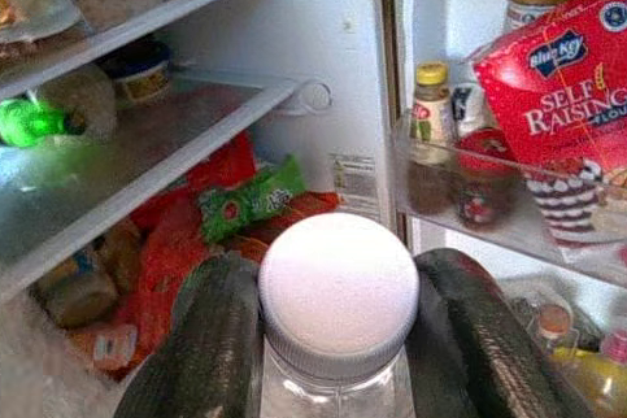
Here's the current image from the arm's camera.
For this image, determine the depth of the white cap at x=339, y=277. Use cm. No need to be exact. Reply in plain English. It's 9 centimeters away.
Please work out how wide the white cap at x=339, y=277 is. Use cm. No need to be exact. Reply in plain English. 3 centimeters or so.
